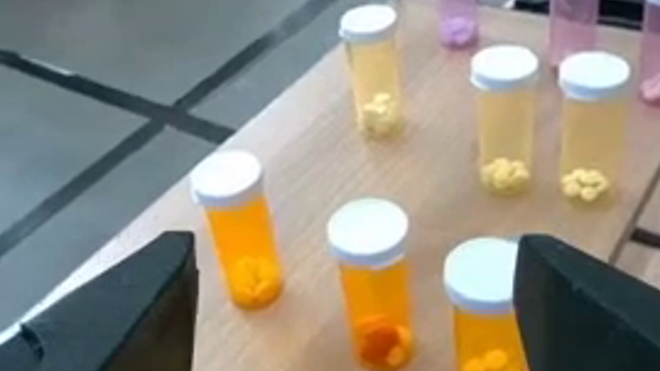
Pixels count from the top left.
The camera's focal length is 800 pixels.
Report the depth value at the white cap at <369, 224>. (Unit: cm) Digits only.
25.6

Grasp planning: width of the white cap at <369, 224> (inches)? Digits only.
1.0

